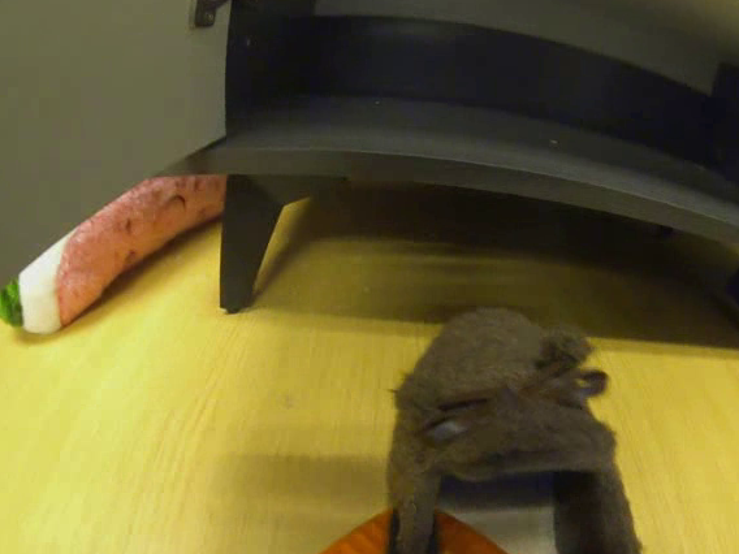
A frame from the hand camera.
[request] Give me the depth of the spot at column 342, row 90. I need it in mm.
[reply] 414
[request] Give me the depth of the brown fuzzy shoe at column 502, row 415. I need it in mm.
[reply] 128
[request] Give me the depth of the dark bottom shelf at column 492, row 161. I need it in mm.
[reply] 192
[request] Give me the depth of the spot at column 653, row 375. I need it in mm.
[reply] 237
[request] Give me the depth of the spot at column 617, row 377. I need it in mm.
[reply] 235
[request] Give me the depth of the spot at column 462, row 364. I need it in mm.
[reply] 158
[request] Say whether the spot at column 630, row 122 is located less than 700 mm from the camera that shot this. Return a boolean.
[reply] True
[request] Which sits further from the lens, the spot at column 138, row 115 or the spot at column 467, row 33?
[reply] spot at column 467, row 33
